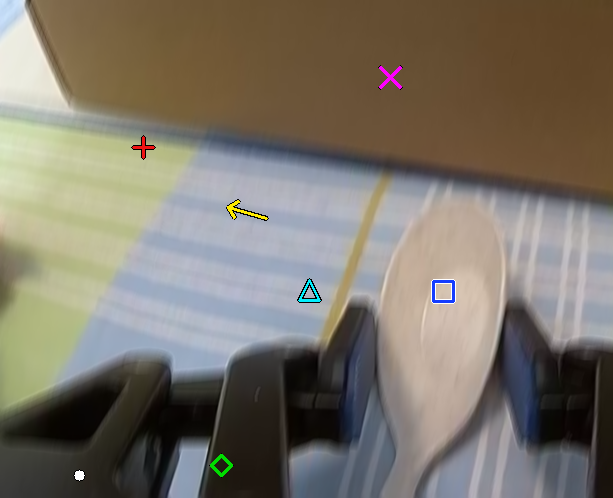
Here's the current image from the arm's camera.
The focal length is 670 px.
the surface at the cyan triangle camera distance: 191 millimetres
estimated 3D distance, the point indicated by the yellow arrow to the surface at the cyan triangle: 44 millimetres
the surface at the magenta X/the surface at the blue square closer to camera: the surface at the blue square
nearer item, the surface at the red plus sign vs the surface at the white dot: the surface at the white dot
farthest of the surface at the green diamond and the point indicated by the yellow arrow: the point indicated by the yellow arrow
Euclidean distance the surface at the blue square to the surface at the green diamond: 86 millimetres
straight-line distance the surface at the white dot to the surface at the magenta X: 144 millimetres
